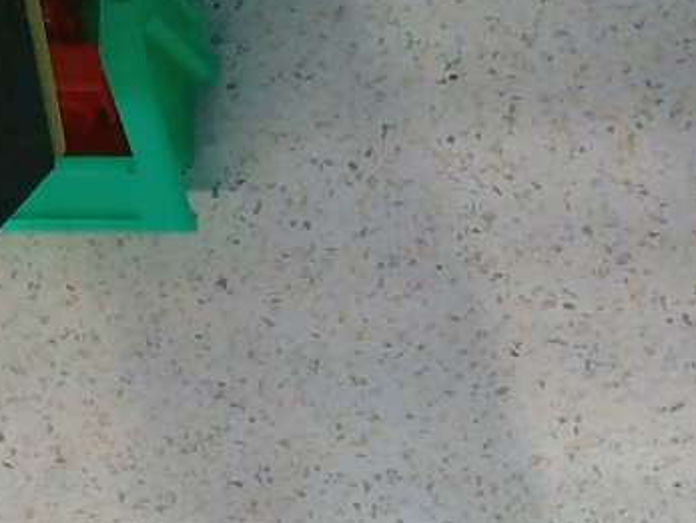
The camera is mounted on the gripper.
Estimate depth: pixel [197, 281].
Seen from the camera, pixel [197, 281] lies at a depth of 26.9 centimeters.
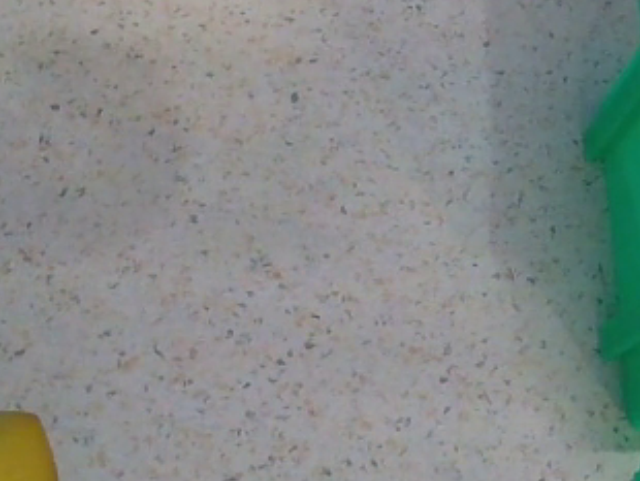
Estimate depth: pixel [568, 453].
Seen from the camera, pixel [568, 453] lies at a depth of 30.4 centimeters.
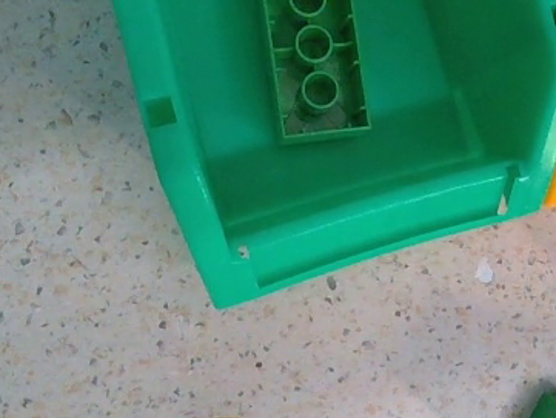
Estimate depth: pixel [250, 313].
Seen from the camera, pixel [250, 313] lies at a depth of 22.8 centimeters.
